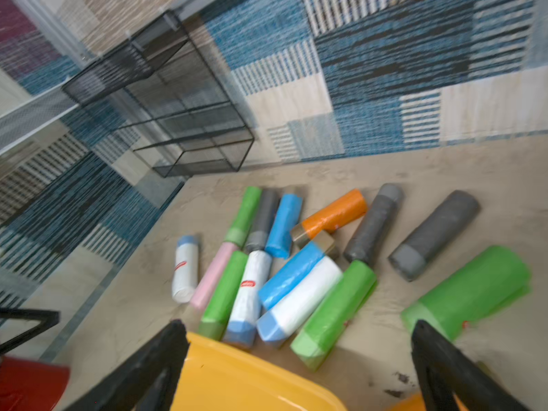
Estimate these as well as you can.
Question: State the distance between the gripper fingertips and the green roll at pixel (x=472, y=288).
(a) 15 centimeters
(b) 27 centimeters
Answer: b

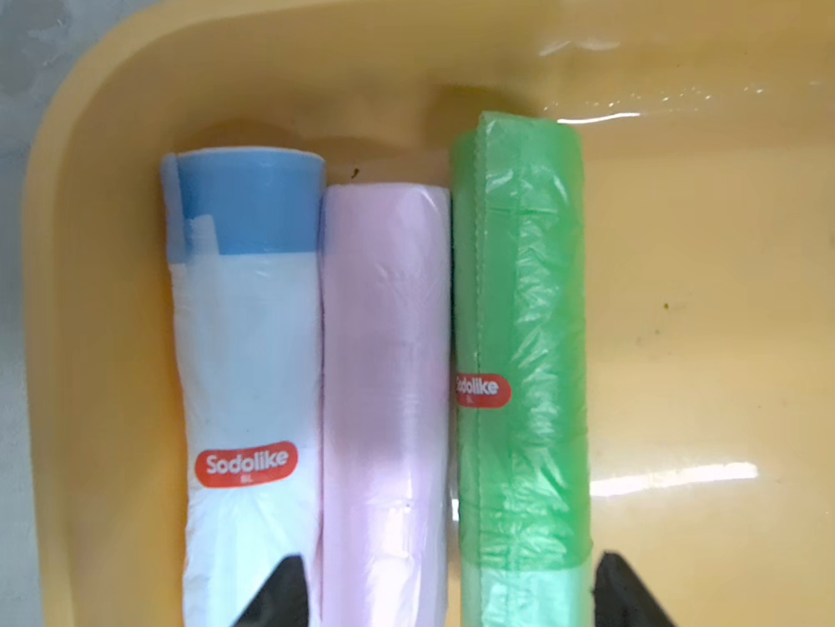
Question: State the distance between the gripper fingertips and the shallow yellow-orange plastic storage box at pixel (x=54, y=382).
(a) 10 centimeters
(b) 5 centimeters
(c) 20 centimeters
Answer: a

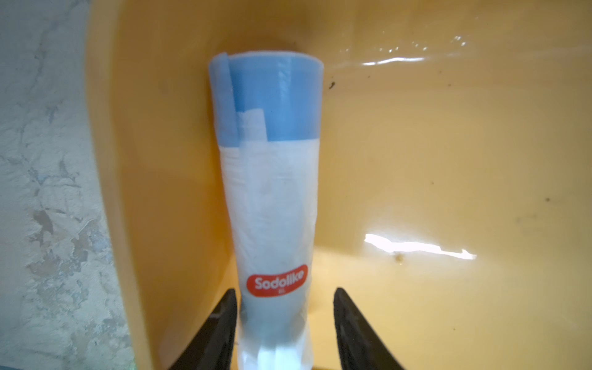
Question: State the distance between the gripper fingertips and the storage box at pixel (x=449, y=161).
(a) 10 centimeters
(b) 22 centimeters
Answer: a

